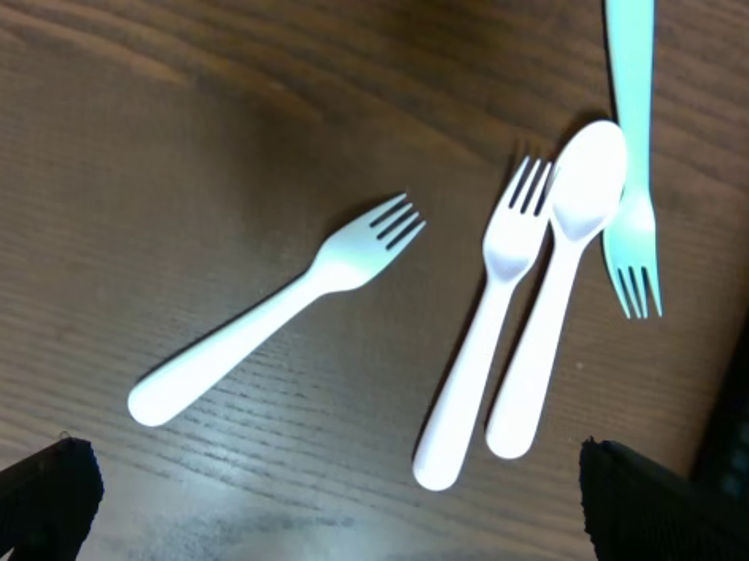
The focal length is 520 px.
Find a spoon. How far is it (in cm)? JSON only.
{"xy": [589, 168], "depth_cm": 23.1}
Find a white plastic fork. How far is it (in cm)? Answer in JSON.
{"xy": [364, 246], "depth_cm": 22.9}
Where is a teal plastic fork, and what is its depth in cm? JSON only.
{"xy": [627, 238], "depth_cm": 24.0}
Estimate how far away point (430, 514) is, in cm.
25.2
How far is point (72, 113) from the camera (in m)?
0.23
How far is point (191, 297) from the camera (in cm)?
23.5
